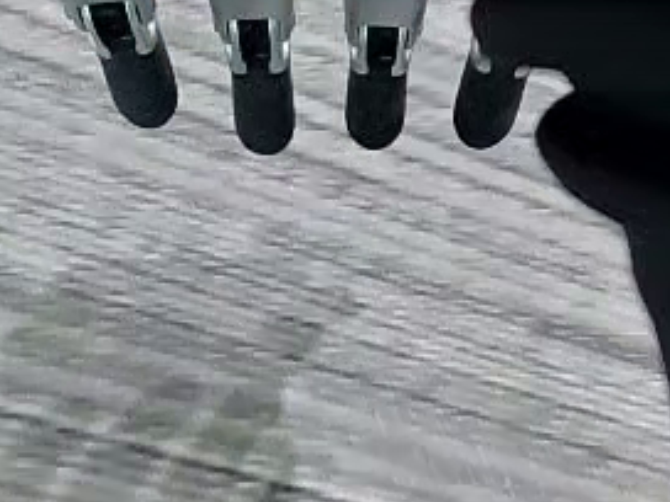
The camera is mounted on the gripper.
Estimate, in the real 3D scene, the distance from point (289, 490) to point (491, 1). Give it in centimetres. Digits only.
16.6
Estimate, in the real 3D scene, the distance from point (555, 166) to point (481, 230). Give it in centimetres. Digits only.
18.0
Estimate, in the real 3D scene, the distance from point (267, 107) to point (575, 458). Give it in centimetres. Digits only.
14.4
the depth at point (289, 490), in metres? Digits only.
0.209
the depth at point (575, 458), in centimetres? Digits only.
23.3
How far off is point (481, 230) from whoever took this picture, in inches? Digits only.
9.9
